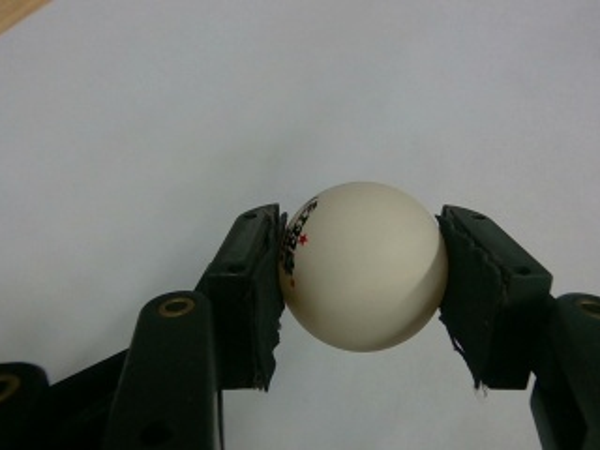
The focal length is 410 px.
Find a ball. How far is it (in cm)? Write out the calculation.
Location: (362, 255)
Opposite edges: (363, 182), (363, 351)
Apparent size = 351 - 182 = 169 px
Physical size: about 3.5 cm
Distance = focal length * physical size / apparent size = 410 * 3.5 / 169 = 8.5 cm
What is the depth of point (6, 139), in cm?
22.8
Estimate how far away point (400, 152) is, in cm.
24.2
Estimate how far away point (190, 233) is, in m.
0.217
